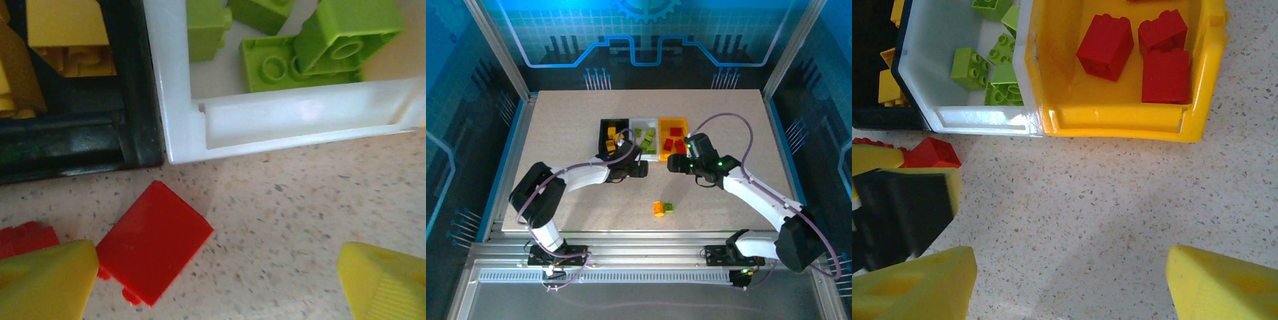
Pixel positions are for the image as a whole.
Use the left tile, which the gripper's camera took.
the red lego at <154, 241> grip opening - 3.9 cm
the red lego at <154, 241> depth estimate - 10.0 cm
